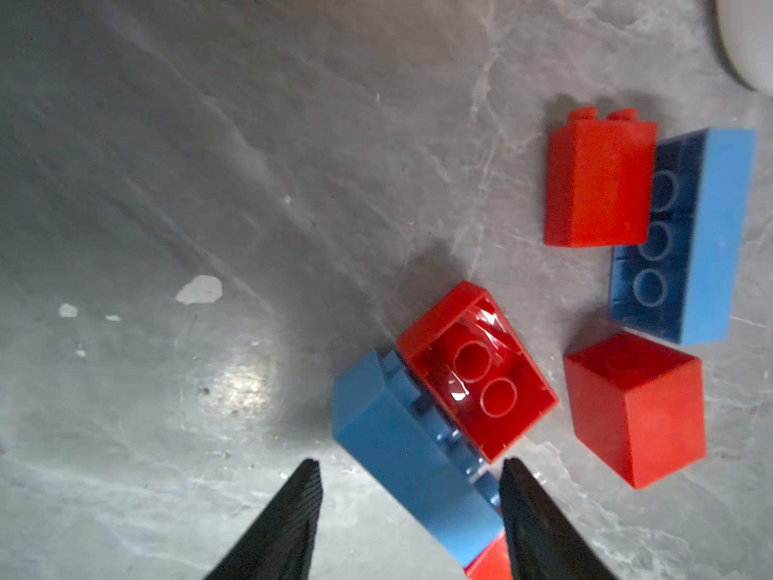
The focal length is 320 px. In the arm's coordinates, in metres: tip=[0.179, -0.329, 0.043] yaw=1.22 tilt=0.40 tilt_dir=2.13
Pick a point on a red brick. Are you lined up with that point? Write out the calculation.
Red brick: pixel (474, 387)
Going straight down, the gripper lands at: (420, 474)
Error right in the picture ≈ 0.021 m
Error up in the picture ≈ 0.018 m
Picture right, in the arm's axes = (cos(yaw), sin(yaw)) = (cos(1.22), sin(1.22)) = (0.344, 0.939)
Picture up, in the arm's axes = (-sin(yaw), cos(yaw)) = (-0.939, 0.344)
Move = error right × picture right + error up × picture up = 0.021 × (0.344, 0.939) + 0.018 × (-0.939, 0.344) = (-0.010, 0.026) m
Goal = tip + move = (0.179, -0.329) + (-0.010, 0.026) = (0.169, -0.303) m
Length of the move = √((-0.010)² + 0.026²) = 0.028 m
Lined up (within 0.02 m)? 0.028 ≥ 0.02, so no
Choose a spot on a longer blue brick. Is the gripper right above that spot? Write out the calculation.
Longer blue brick: pixel (687, 240)
Going straight down, the gripper lands at: (420, 474)
Error right in the picture ≈ 0.090 m
Error up in the picture ≈ 0.063 m
Picture right, in the arm's axes = (cos(yaw), sin(yaw)) = (cos(1.22), sin(1.22)) = (0.344, 0.939)
Picture up, in the arm's axes = (-sin(yaw), cos(yaw)) = (-0.939, 0.344)
Move = error right × picture right + error up × picture up = 0.090 × (0.344, 0.939) + 0.063 × (-0.939, 0.344) = (-0.028, 0.106) m
Goal = tip + move = (0.179, -0.329) + (-0.028, 0.106) = (0.151, -0.223) m
Length of the move = √((-0.028)² + 0.106²) = 0.110 m
Lined up (within 0.02 m)? 0.110 ≥ 0.02, so no
